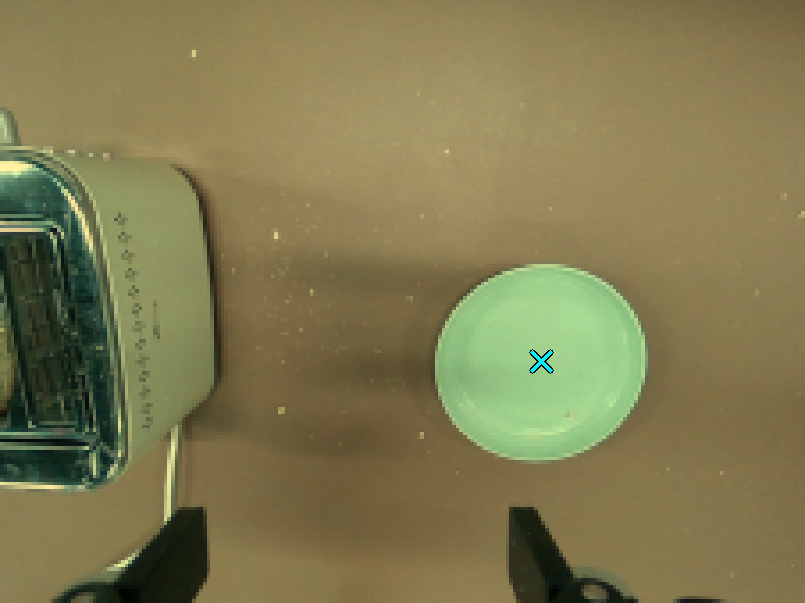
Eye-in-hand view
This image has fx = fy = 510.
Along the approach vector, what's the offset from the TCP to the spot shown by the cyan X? 0.343 m
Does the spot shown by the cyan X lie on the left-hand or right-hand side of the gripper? right
